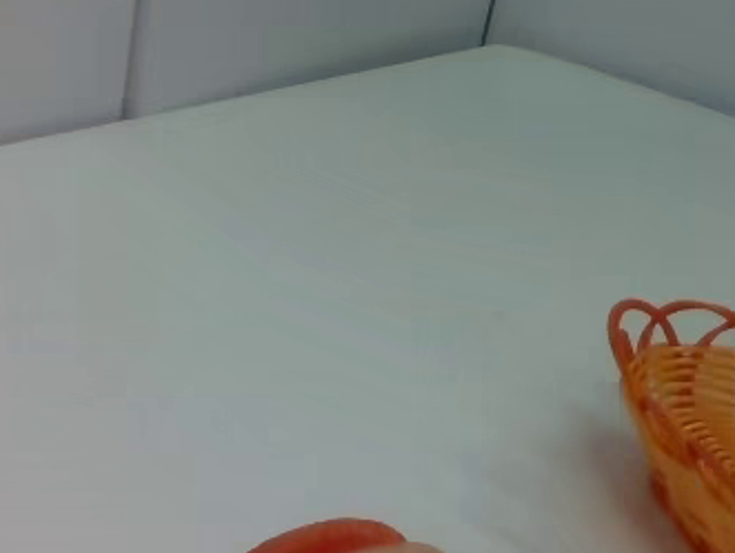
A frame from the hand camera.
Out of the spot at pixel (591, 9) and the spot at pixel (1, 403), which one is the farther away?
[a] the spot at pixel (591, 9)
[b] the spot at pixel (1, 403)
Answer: a
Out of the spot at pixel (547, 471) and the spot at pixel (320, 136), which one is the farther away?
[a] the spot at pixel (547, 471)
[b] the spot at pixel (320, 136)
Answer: b
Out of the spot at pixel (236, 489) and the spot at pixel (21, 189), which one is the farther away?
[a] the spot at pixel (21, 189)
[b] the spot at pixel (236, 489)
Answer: a
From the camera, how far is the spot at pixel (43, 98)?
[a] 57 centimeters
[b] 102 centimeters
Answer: a
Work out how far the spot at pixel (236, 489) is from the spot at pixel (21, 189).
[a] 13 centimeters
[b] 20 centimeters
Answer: b
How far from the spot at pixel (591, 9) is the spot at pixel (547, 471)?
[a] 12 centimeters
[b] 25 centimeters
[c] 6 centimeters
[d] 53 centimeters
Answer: d
